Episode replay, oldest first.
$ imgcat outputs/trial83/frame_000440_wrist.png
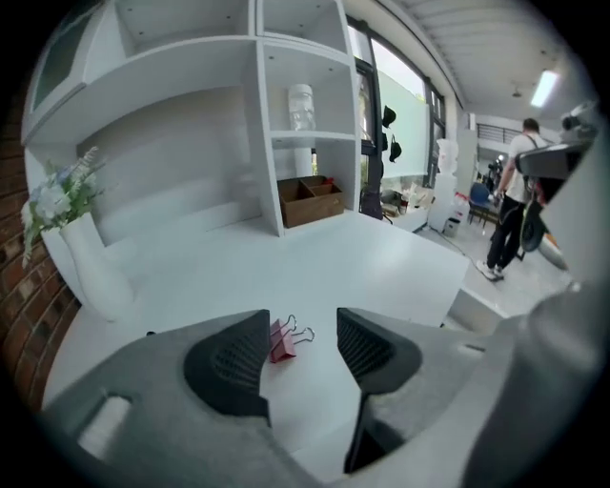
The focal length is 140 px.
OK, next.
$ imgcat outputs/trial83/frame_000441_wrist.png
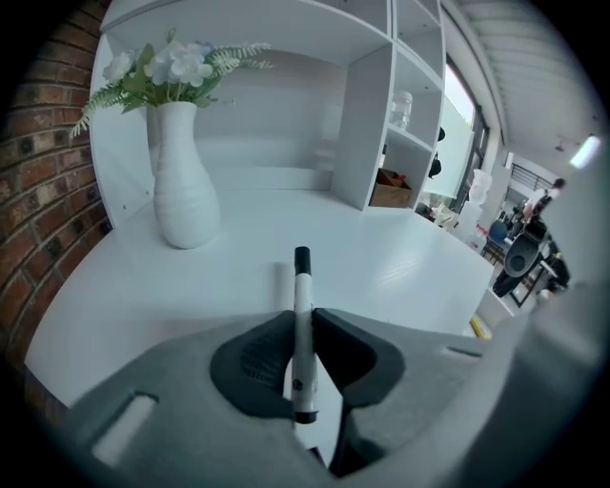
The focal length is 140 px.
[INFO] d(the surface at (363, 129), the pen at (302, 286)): 0.469 meters
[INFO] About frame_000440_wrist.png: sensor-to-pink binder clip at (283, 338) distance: 0.139 meters
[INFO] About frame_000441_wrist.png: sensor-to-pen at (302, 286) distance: 0.124 meters
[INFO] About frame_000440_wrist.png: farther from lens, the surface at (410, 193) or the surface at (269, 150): The surface at (410, 193)
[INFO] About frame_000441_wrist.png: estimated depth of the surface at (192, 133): 0.133 meters
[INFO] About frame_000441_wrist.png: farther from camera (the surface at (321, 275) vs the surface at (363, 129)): The surface at (363, 129)
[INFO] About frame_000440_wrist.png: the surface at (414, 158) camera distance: 1.682 meters
